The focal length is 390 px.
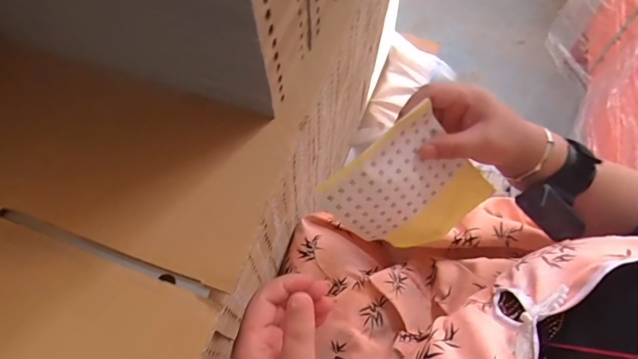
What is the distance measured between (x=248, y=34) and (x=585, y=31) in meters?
1.060

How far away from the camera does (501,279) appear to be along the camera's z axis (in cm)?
34.4

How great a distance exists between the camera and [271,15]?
0.830 feet

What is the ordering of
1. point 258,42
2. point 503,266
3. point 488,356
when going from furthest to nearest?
point 503,266 > point 488,356 > point 258,42

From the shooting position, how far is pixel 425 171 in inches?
14.01

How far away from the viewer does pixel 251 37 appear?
0.811 feet

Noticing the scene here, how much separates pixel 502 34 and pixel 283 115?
123.6 cm

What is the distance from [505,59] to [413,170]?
3.584 ft

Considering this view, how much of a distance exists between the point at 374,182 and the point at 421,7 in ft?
4.027

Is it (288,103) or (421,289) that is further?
(421,289)

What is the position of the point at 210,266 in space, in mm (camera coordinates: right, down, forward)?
(-75, 59, 268)

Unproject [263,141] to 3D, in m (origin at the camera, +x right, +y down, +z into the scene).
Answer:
(-0.045, -0.031, 0.317)

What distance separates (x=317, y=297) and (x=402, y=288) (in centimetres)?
22.0

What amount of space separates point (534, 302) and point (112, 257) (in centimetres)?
30.8

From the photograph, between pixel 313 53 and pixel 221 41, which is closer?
pixel 221 41

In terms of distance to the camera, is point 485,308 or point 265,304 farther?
point 485,308

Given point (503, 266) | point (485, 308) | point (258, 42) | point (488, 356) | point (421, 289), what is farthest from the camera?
point (421, 289)

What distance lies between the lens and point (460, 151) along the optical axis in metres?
0.337

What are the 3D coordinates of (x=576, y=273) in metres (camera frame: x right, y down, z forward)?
(0.185, 0.068, 0.281)

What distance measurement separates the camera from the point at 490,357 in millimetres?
276

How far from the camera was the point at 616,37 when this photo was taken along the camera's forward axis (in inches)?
35.56

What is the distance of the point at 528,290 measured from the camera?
31.0 cm

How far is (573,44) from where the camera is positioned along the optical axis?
103.3 cm
